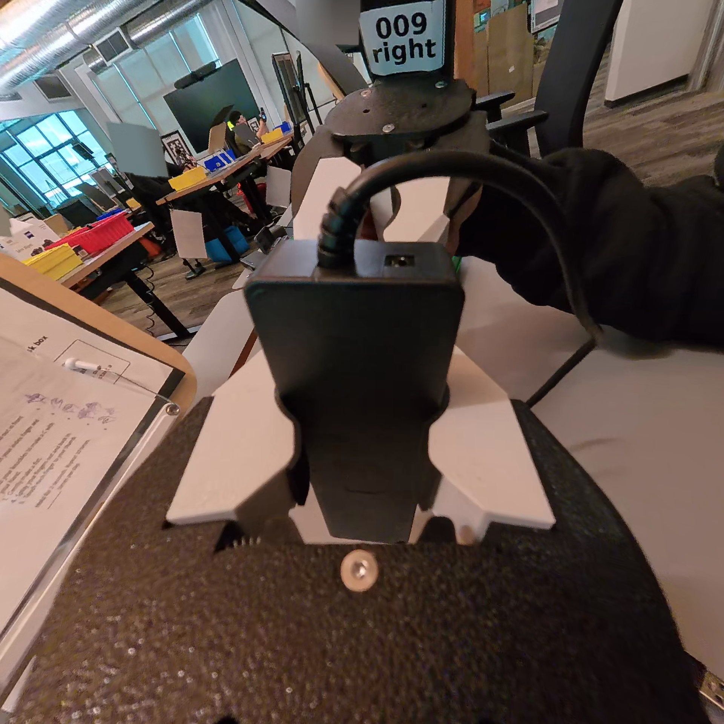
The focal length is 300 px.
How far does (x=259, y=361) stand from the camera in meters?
0.108

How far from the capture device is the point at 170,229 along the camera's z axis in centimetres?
337.4

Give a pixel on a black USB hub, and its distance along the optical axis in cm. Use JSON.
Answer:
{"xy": [356, 372], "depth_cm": 8.0}

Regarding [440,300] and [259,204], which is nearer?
[440,300]

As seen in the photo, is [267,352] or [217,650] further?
[267,352]

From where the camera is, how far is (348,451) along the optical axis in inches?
3.98

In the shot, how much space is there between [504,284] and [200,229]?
3.430 metres

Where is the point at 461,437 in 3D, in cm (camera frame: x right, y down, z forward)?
(2.6, 2.0, 7.9)

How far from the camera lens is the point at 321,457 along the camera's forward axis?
4.11 inches

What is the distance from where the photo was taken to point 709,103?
2333 mm

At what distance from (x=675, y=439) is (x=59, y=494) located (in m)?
0.464

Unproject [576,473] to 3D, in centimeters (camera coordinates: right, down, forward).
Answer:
(5.0, 2.6, 7.0)

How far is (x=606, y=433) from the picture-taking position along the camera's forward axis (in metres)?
0.252

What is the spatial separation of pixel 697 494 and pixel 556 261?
190 mm

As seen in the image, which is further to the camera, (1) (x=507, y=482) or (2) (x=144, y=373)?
(2) (x=144, y=373)

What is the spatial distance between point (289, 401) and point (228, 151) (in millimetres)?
4088

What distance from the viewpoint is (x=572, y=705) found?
38 millimetres

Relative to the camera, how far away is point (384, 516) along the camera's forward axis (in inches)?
4.94
